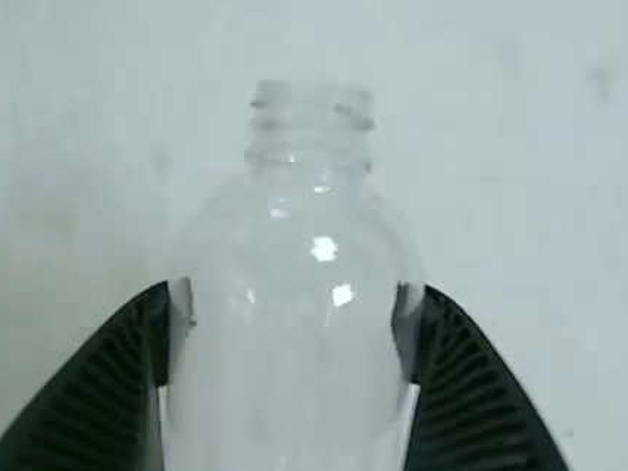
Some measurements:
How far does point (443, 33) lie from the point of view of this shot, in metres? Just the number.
0.239
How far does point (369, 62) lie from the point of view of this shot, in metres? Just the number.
0.229
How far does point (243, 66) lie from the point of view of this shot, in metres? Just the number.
0.219
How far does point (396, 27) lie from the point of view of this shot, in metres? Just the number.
0.236
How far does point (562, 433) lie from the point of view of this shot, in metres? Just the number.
0.211
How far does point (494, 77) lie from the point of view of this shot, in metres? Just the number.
0.239
